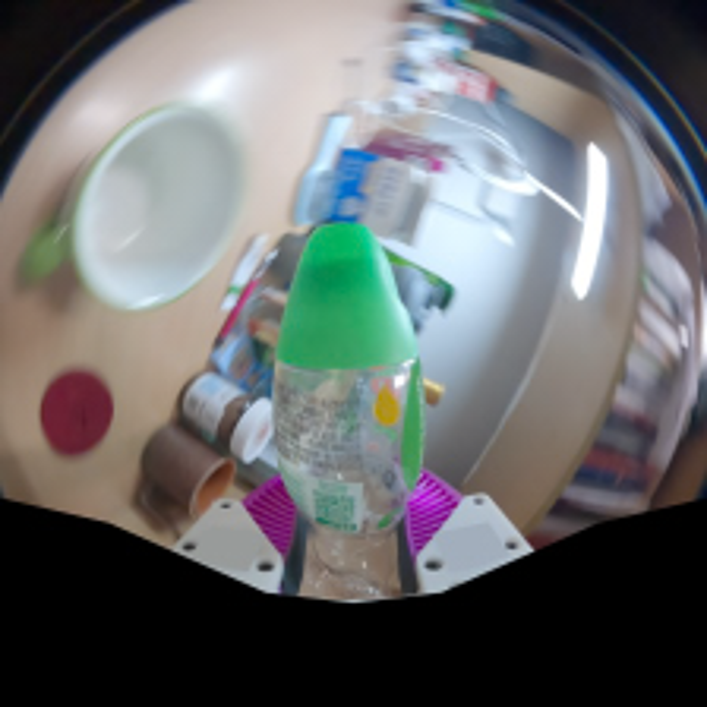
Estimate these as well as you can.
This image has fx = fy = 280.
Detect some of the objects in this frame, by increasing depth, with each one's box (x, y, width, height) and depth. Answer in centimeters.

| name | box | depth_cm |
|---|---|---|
| brown cup | [142, 423, 95, 95] | 23.3 |
| brown bottle with white cap | [180, 372, 91, 92] | 27.2 |

